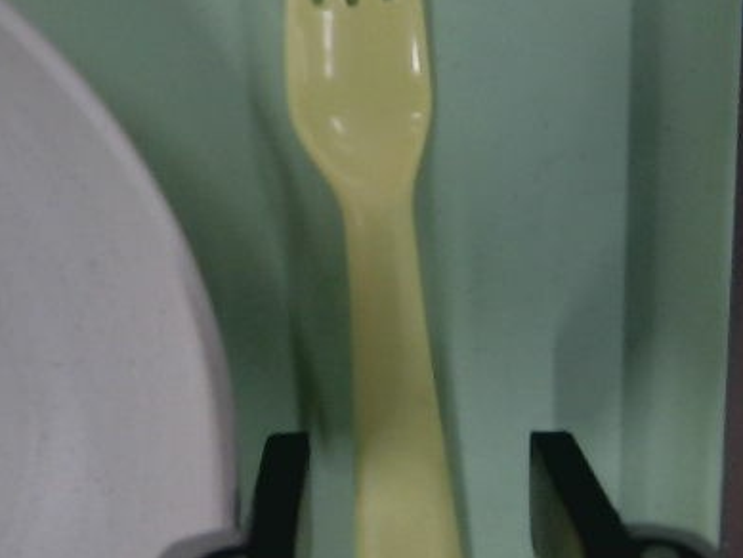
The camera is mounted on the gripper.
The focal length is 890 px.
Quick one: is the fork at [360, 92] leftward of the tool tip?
Yes
